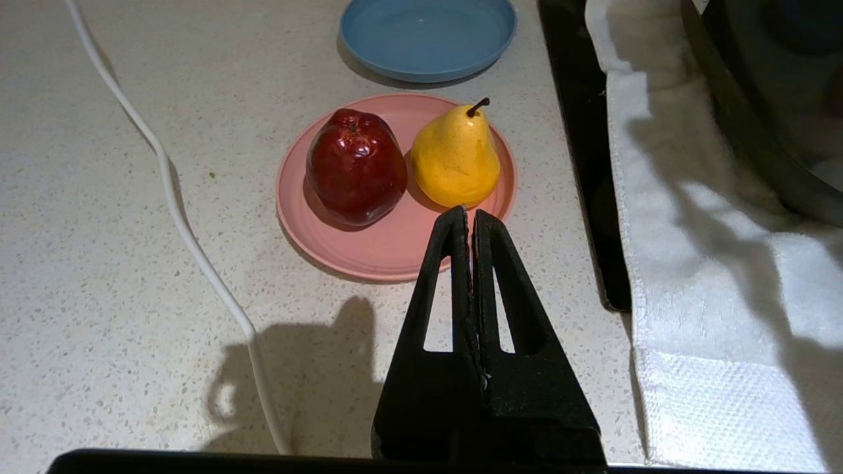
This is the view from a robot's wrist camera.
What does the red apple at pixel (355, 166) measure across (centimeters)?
7.2 cm

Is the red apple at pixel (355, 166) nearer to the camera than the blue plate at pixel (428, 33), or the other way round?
the red apple

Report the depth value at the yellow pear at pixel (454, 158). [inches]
12.4 in

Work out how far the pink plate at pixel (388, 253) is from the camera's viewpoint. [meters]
0.344 m

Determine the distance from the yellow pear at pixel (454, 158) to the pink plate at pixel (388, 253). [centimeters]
9.1 cm

